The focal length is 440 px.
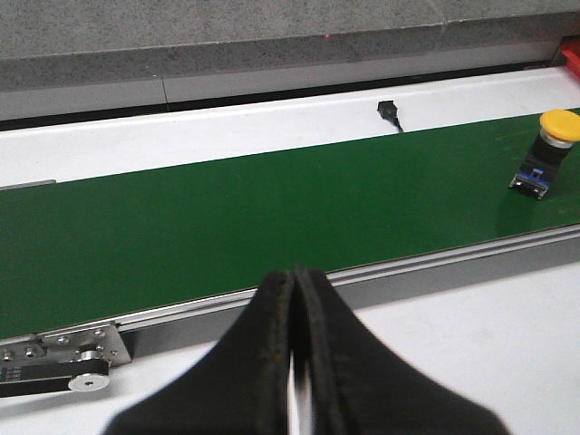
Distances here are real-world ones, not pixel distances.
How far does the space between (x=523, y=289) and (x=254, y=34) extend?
16.18 inches

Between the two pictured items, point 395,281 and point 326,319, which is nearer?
point 326,319

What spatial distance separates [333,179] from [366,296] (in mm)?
115

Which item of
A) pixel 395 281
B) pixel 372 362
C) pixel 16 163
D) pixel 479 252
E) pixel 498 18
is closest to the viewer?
pixel 372 362

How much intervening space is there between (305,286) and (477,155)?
393mm

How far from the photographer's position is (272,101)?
2.033 ft

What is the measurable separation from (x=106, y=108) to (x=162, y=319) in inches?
13.74

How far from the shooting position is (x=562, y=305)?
1.368ft

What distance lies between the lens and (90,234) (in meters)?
0.37

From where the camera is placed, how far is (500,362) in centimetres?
38.3

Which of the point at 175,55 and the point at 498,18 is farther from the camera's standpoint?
the point at 498,18

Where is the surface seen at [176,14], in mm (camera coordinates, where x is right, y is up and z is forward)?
(-147, 235, 576)

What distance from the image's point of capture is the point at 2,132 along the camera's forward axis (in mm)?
558

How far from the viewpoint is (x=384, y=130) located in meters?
0.59

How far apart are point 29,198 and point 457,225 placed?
0.38m

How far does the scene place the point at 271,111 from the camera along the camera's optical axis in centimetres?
60.7

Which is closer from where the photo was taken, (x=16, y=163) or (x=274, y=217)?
(x=274, y=217)

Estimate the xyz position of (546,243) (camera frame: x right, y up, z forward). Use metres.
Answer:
(0.228, -0.041, 0.400)

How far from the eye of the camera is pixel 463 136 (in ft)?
1.54

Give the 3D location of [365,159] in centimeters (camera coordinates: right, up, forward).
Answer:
(7.5, 3.8, 44.3)

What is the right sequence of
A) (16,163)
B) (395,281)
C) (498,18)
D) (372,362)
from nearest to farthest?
(372,362)
(395,281)
(16,163)
(498,18)

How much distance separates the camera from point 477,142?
46.1 cm
